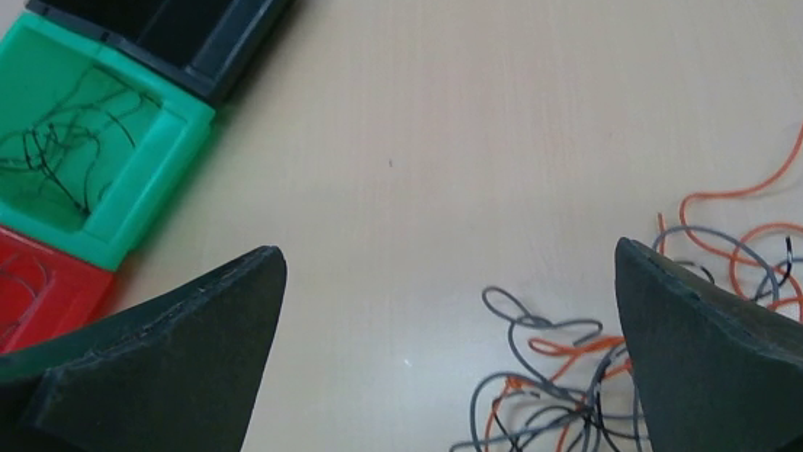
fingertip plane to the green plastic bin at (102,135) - 24 cm
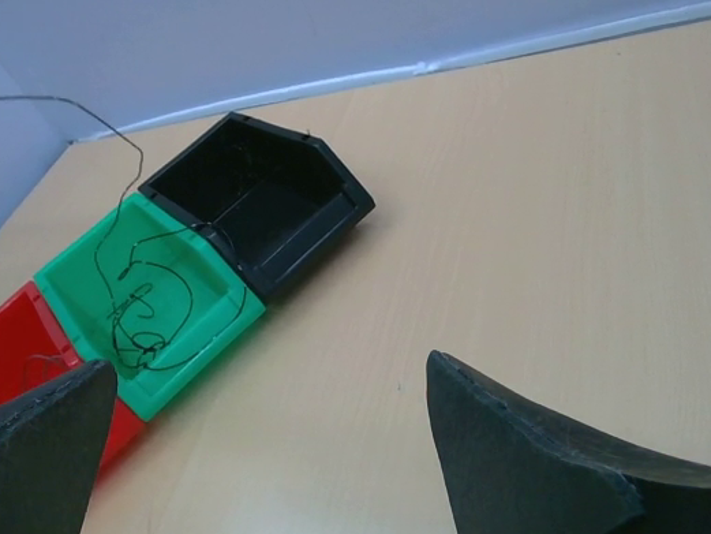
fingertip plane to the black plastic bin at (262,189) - 36 cm
